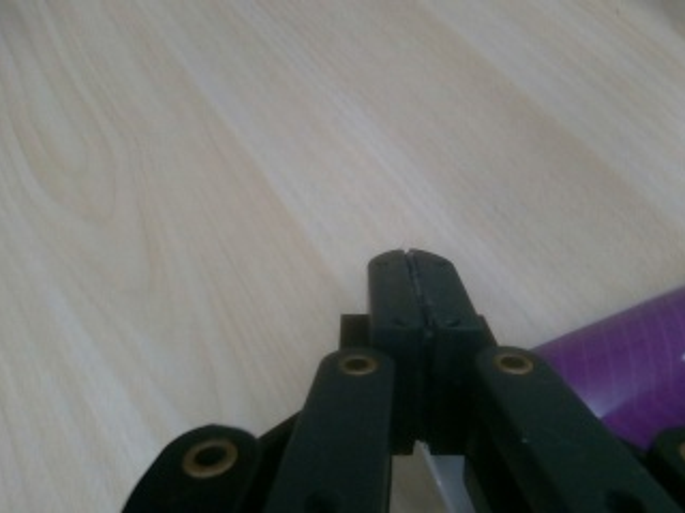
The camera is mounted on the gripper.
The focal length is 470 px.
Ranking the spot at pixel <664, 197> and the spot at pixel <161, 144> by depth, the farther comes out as the spot at pixel <161, 144>.
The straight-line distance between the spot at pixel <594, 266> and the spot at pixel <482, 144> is 1.9 inches.
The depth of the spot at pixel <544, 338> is 4.6 inches.
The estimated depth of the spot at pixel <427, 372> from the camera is 3.1 inches.
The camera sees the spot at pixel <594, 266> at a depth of 4.7 inches.
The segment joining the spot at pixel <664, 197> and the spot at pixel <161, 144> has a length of 6.1 inches.
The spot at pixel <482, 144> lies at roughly 5.5 inches from the camera.
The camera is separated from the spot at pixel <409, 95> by 5.9 inches.
